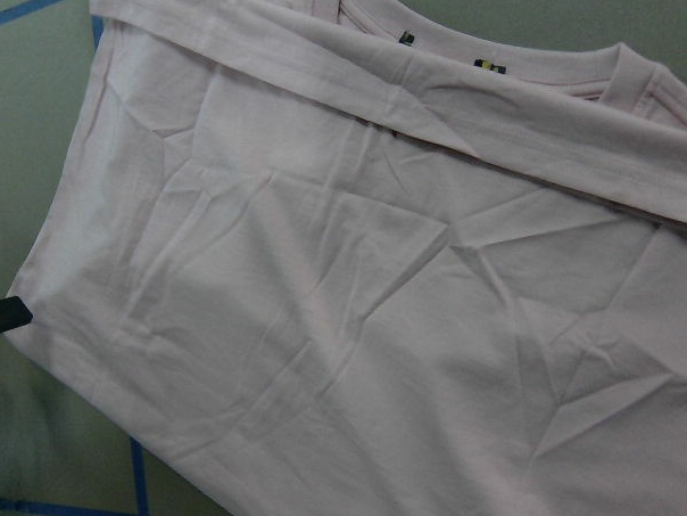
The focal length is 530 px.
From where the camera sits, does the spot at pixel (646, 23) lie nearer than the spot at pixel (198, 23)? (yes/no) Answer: yes
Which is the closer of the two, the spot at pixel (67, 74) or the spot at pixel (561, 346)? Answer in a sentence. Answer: The spot at pixel (561, 346) is in front.
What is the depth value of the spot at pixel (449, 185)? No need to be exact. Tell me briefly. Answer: About 29 cm from the camera.
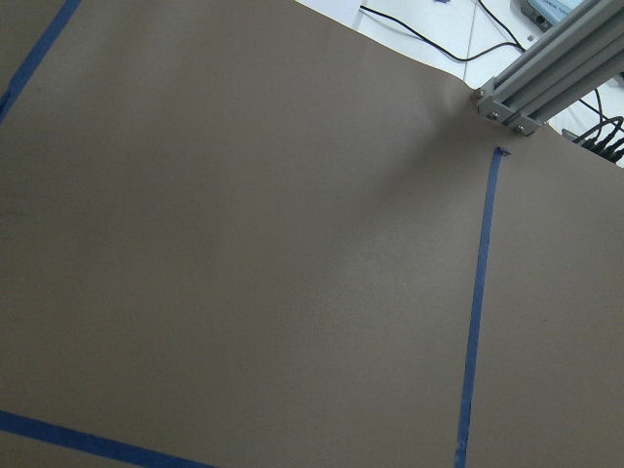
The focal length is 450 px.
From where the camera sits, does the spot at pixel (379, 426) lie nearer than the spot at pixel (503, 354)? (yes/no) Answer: yes
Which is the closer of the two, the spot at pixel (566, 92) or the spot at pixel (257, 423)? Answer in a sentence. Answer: The spot at pixel (257, 423) is in front.
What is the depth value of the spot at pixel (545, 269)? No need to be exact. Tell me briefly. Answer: About 43 cm from the camera.
